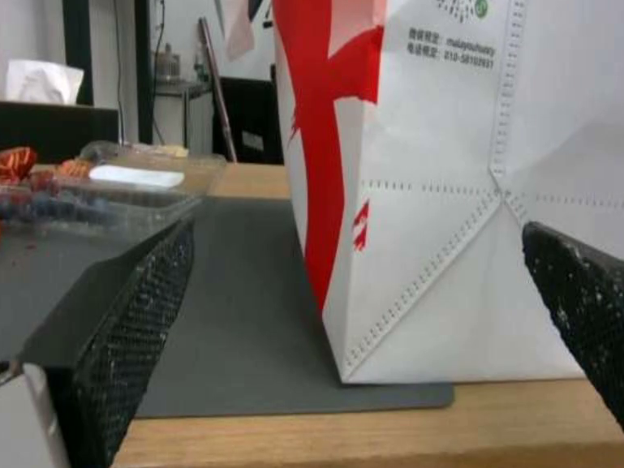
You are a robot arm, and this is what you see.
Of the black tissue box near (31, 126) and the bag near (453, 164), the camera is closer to the bag.
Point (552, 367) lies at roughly 25.3 cm from the camera.
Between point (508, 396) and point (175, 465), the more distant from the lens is point (508, 396).
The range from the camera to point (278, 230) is 48.6 cm.
